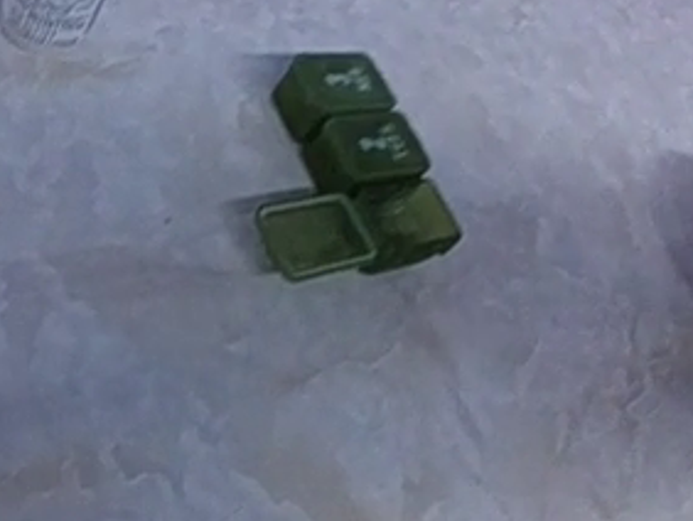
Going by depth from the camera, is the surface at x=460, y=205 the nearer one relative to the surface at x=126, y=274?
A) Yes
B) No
B
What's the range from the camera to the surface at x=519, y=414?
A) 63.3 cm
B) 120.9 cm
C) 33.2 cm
C
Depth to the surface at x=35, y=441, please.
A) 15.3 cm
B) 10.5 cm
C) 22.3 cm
C
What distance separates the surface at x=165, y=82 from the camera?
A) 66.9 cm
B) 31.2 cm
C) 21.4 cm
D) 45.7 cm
B
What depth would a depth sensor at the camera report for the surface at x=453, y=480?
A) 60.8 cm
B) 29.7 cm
B
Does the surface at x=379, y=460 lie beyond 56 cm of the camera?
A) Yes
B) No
B
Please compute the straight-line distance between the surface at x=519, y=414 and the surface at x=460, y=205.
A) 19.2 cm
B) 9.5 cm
B
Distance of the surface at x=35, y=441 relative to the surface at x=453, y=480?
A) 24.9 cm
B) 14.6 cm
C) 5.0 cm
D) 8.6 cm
B
